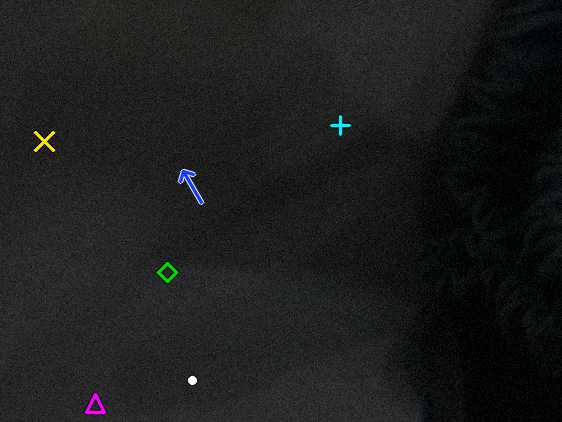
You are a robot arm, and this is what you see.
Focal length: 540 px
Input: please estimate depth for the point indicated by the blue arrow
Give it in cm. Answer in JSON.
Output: {"estimate_cm": 8.9}
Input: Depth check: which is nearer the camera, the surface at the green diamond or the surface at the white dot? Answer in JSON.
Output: {"estimate": "surface at the green diamond"}
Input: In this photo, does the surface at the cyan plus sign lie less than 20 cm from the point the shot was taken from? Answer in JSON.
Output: {"estimate": true}
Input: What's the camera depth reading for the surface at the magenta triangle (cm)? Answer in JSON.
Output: {"estimate_cm": 10.8}
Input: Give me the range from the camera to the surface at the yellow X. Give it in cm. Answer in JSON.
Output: {"estimate_cm": 7.5}
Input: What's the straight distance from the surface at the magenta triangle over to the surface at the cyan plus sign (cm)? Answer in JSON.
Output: {"estimate_cm": 7.2}
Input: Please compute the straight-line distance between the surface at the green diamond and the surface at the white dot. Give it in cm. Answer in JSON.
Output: {"estimate_cm": 3.3}
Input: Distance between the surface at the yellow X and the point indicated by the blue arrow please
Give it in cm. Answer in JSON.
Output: {"estimate_cm": 2.2}
